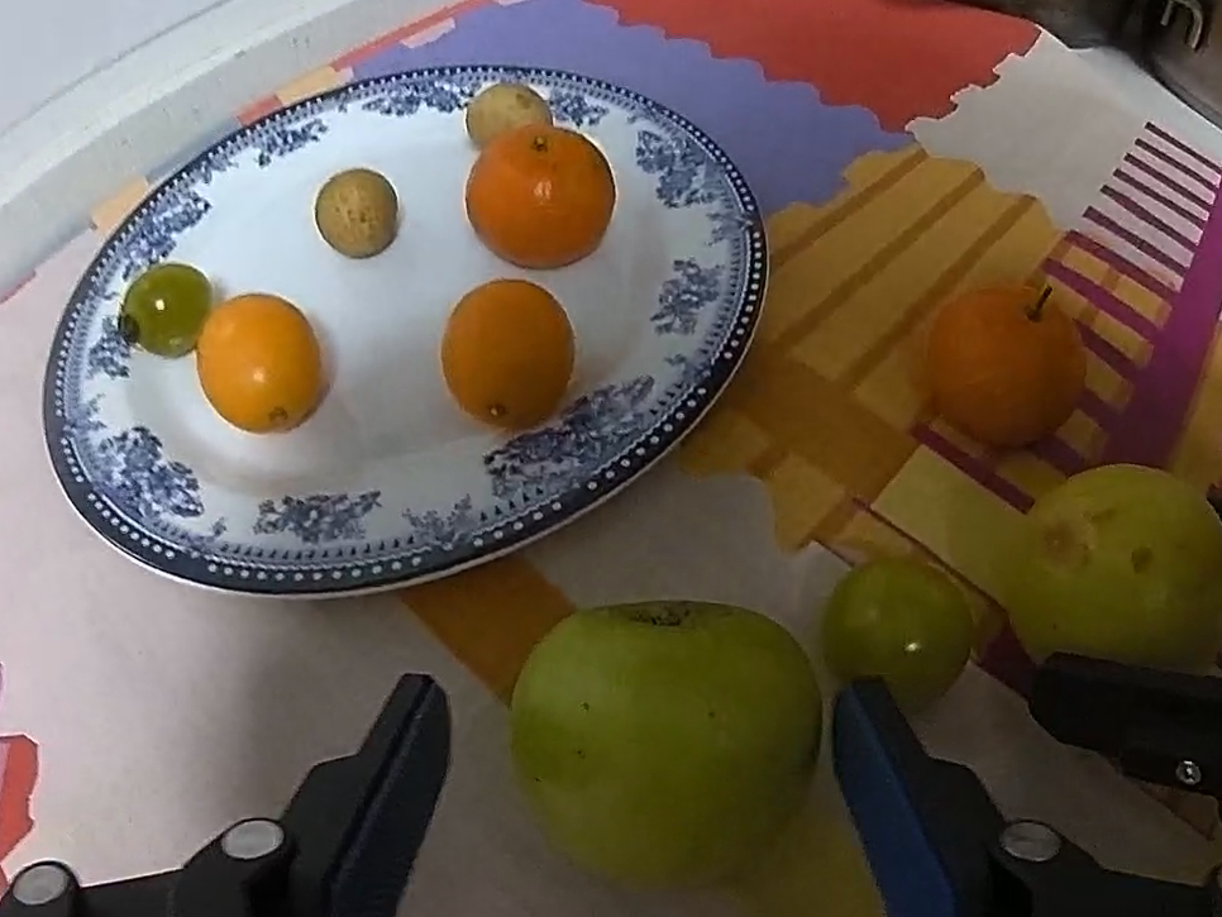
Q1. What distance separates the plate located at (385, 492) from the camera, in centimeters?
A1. 16.8 cm

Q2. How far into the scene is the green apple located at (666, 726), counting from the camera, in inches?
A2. 4.0 in

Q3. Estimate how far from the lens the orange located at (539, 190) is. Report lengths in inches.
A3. 7.6 in

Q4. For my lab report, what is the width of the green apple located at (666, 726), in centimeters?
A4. 4.6 cm

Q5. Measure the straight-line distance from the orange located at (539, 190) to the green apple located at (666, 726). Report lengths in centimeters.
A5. 14.6 cm

